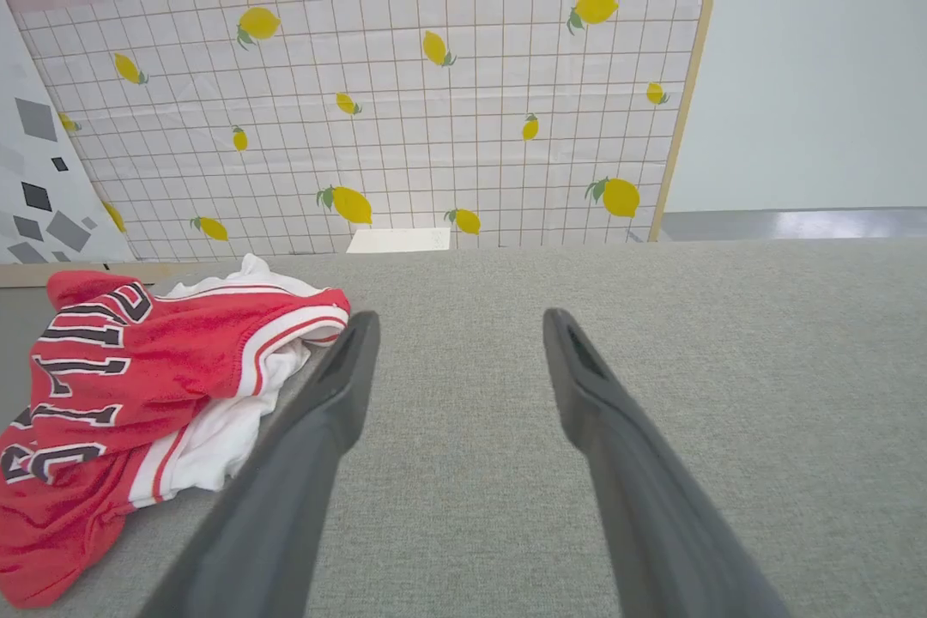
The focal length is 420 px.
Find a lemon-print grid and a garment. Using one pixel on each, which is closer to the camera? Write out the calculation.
Lemon-print grid: pixel (433, 155), depth ≈ 85.7 cm
Garment: pixel (161, 370), depth ≈ 22.0 cm
Depths: 22.0 < 85.7
Answer: garment
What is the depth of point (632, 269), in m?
0.383
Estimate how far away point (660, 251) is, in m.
0.415
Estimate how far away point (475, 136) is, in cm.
83.3
